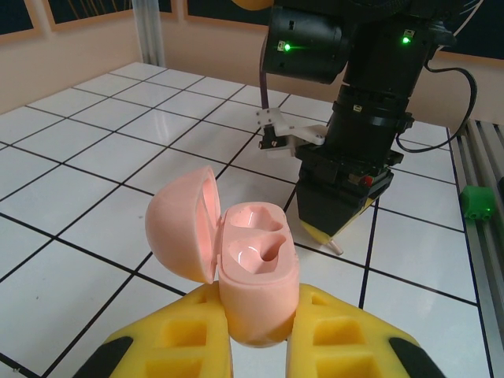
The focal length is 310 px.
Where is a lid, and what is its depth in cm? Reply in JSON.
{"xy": [185, 228], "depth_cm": 6.8}
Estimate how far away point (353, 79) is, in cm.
24.6
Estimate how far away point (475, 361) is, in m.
0.242
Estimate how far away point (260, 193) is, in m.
0.389
